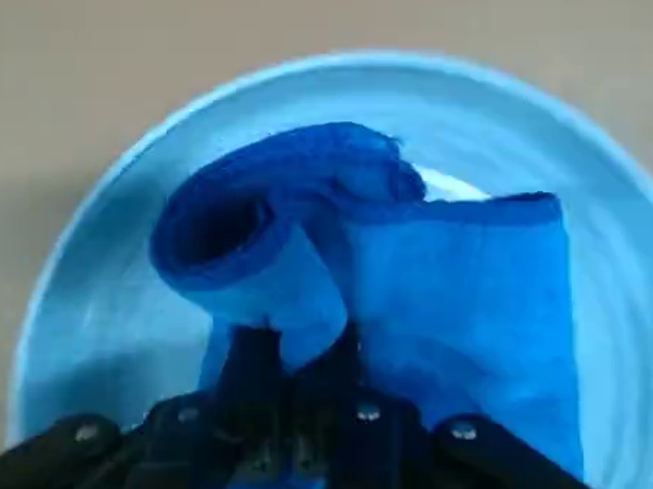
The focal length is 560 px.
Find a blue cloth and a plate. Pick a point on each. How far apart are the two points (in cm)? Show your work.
Blue cloth: pixel (307, 233), depth ≈ 13.4 cm
Plate: pixel (112, 343), depth ≈ 16.7 cm
Gap in the image plane ≈ 7.1 cm
Depth gap = 16.7 − 13.4 = 3.3 cm
Straight-line distance = √(gap in the image plane² + depth gap²) = √(7.1² + 3.3²) = 7.8 cm
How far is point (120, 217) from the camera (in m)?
0.160
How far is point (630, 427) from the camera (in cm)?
16.6
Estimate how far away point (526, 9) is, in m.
0.181
